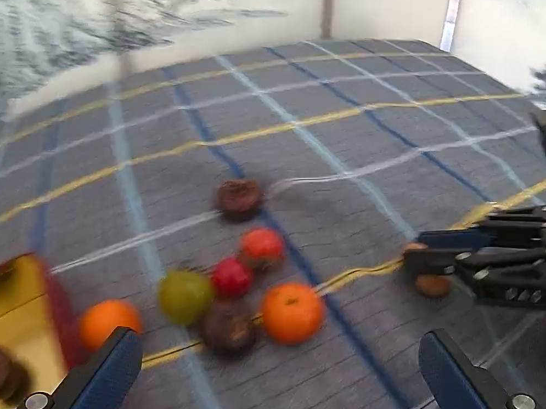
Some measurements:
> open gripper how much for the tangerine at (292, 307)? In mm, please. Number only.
38
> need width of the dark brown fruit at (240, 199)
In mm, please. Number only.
39
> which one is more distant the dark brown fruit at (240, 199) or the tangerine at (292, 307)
dark brown fruit
